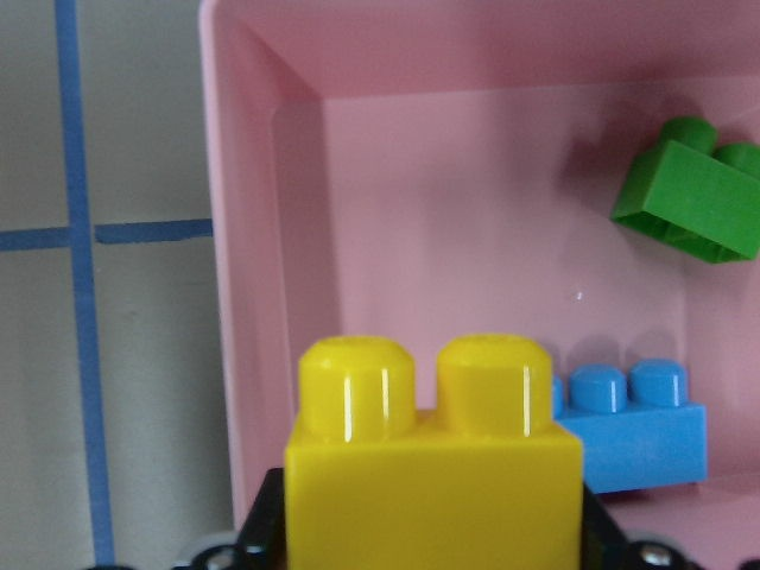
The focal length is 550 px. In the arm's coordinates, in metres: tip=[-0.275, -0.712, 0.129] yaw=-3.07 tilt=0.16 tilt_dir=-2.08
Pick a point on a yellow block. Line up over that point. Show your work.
Yellow block: at (434, 476)
Spot straight below the gripper: (425, 484)
Offset right in the picture ≈ -0.003 m
Offset up in the picture ≈ 0.013 m
Picture right, in the arm's axes = (cos(yaw), sin(yaw)) = (cos(-3.07), sin(-3.07)) = (-0.997, -0.072)
Picture up, in the arm's axes = (-sin(yaw), cos(yaw)) = (0.072, -0.997)
Move = offset right × picture right + offset up × picture up = -0.003 × (-0.997, -0.072) + 0.013 × (0.072, -0.997) = (0.004, -0.013) m
New position = tip + move = (-0.275, -0.712) + (0.004, -0.013) = (-0.271, -0.725) m
Length of the move = √(0.004² + (-0.013)²) = 0.014 m
Already lined up (within 0.02 m)? 0.014 < 0.02, so yes
